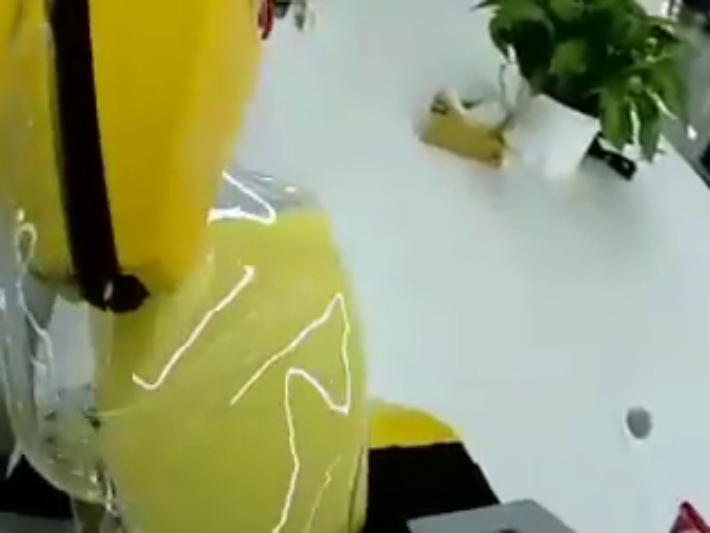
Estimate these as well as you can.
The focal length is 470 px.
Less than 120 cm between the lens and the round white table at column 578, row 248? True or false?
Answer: True
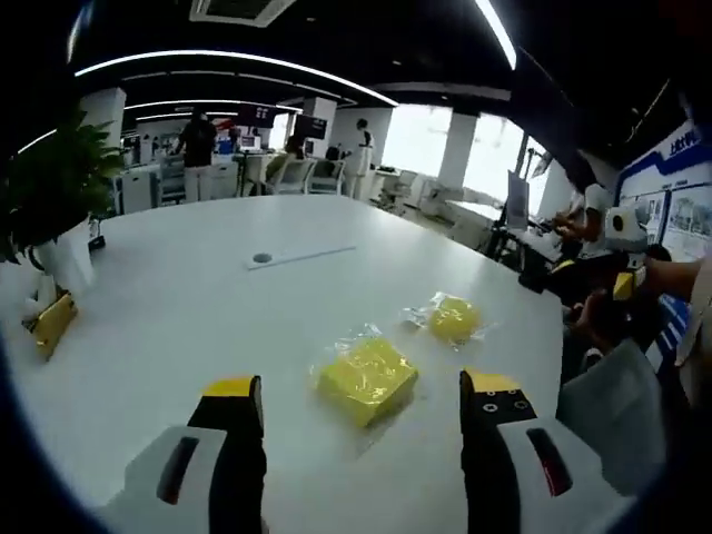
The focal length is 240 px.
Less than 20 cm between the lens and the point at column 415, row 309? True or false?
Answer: False
